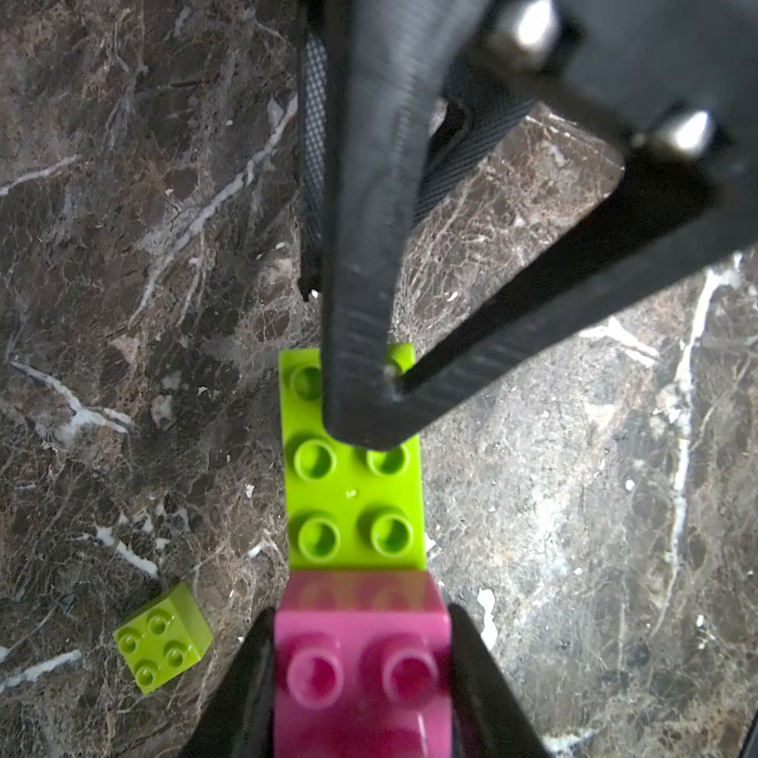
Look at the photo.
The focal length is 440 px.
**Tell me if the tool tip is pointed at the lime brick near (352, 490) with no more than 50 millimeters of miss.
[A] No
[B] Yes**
[B]

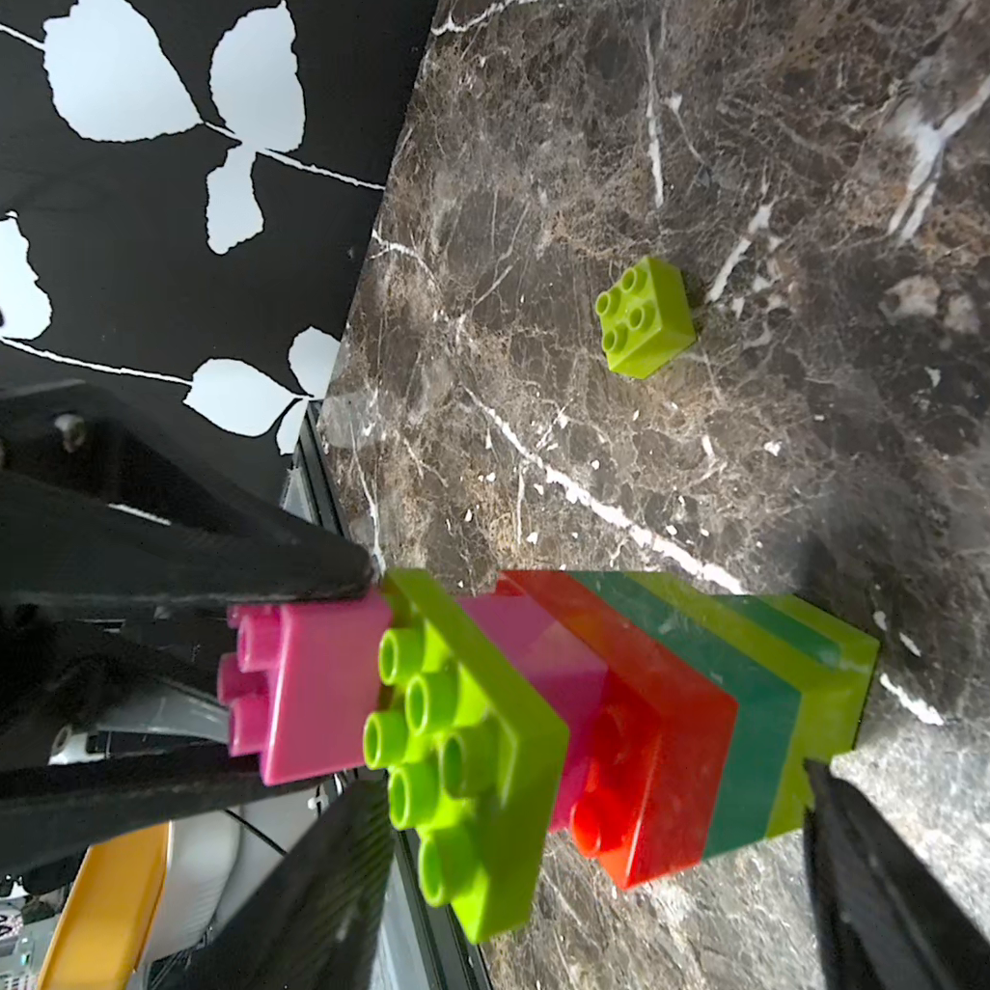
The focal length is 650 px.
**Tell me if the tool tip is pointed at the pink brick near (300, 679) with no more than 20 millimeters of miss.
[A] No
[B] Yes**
[A]

